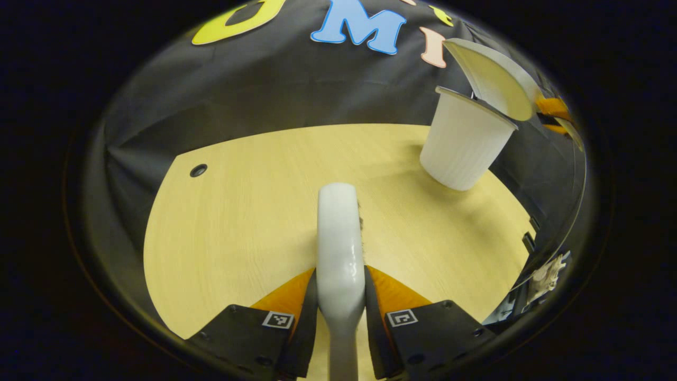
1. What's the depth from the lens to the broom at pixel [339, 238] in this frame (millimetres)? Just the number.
121
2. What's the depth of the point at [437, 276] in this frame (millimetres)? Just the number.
238
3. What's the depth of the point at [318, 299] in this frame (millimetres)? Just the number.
96
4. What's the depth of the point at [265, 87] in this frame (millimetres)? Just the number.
333
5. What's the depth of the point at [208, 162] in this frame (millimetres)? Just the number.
390
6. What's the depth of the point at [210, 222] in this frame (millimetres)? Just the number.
284
